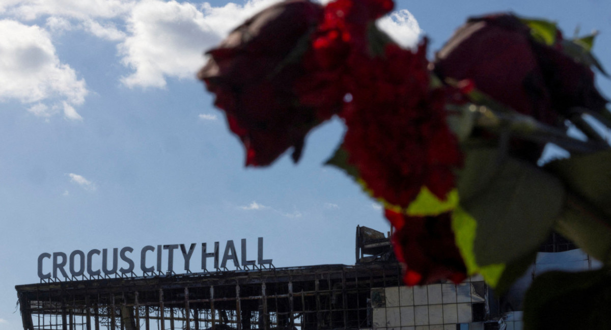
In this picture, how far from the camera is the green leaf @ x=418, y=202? 15.2 inches
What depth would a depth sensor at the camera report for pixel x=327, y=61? 14.8 inches
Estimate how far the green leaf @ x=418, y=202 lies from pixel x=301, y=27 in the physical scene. 3.2 inches
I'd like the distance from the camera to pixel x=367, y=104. 14.5 inches
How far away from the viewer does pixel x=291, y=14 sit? 15.4 inches
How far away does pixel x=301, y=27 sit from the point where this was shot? 15.5 inches
